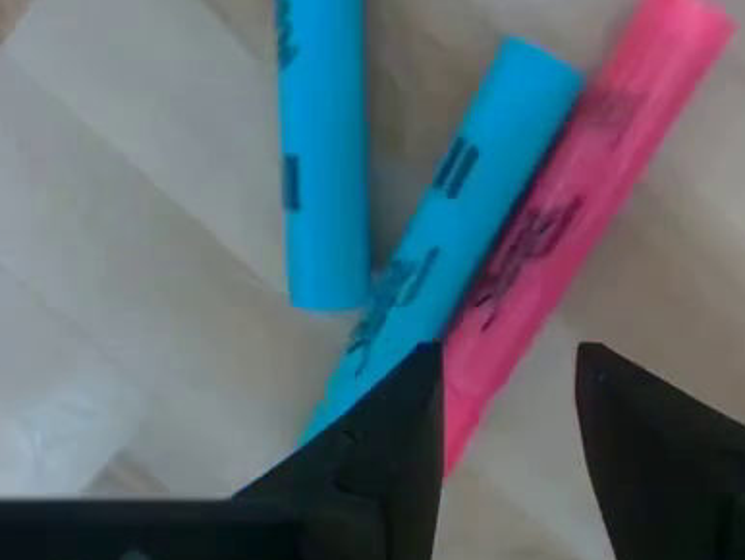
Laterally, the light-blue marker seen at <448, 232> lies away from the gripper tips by 11 mm to the left.
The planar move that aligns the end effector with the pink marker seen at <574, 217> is 14 mm to the right and 19 mm up.
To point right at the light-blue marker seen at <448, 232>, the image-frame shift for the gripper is up.
